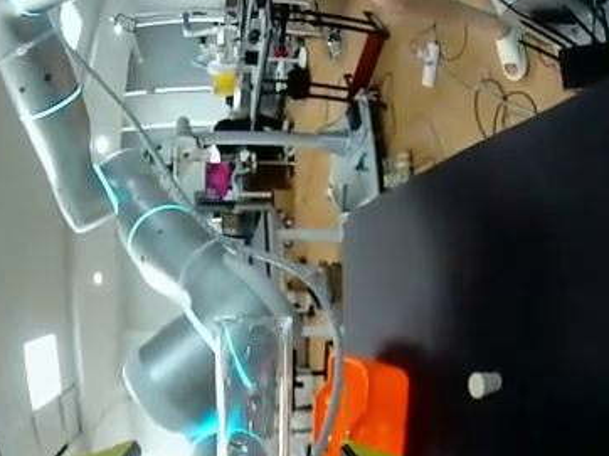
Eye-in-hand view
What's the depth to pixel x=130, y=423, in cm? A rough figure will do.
approx. 426 cm
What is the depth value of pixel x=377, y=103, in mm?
approx. 2215 mm
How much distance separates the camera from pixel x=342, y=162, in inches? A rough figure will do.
approx. 100 in
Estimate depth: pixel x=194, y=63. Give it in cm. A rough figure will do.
approx. 533 cm
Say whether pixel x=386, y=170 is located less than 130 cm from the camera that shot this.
no
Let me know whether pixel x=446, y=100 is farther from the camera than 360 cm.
no
